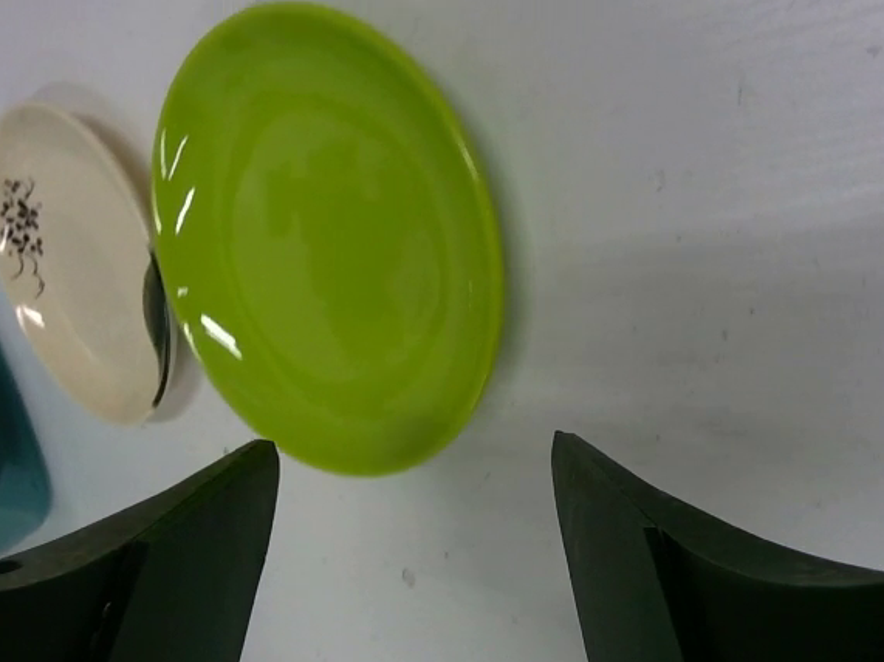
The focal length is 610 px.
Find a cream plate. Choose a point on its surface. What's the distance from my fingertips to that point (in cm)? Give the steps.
Where the fingertips would meet: pixel (414, 450), depth ≈ 14.9 cm
Cream plate: pixel (67, 223), depth ≈ 29.6 cm
Forward = object depth - fingertip depth = 29.6 - 14.9 = 14.7 cm
Right of the fingertips ≈ -17.5 cm
Down from the fingertips ≈ -9.1 cm
Total distance = √(forward² + right² + down²) = √(14.7² + (-17.5)² + (-9.1)²) = 24.6 cm
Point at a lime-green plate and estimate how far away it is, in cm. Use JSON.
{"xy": [328, 231], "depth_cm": 20.0}
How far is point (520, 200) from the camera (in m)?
0.165
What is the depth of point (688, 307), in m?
0.150
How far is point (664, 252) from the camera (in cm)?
14.9
